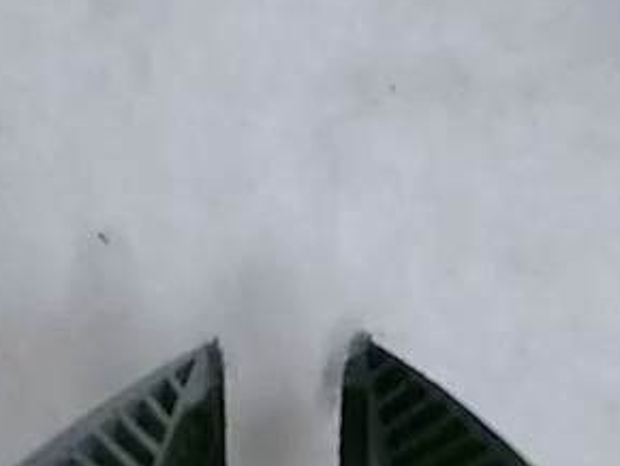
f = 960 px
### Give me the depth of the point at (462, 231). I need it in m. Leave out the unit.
0.144

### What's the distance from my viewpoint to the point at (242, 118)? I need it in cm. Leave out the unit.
14.9

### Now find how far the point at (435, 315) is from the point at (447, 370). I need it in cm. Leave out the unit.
0.8

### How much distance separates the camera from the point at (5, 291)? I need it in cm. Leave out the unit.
14.9

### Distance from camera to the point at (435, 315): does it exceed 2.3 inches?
Yes

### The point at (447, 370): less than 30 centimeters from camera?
Yes

